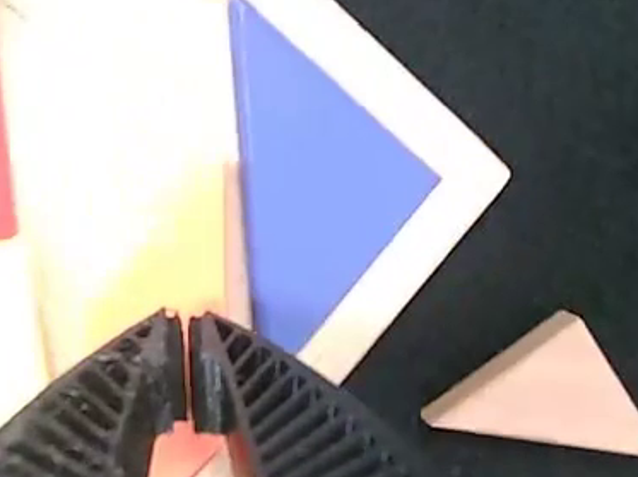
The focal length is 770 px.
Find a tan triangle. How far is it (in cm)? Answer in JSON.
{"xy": [551, 388], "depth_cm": 15.1}
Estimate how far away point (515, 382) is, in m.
0.149
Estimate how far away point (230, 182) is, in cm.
14.0
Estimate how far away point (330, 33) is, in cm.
13.8
